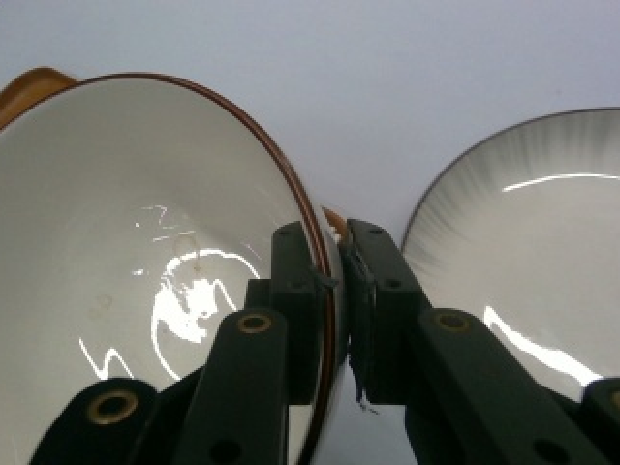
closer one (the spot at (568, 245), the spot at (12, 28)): spot at (568, 245)
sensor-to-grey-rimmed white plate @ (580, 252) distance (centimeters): 20.4
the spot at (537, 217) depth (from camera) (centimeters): 21.4
